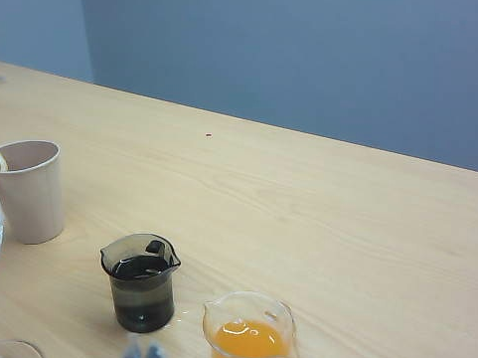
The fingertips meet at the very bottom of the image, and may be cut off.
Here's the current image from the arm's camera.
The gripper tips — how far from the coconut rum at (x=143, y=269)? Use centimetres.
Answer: About 27.7 cm.
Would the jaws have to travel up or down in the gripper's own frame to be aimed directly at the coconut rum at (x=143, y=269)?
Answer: Down.
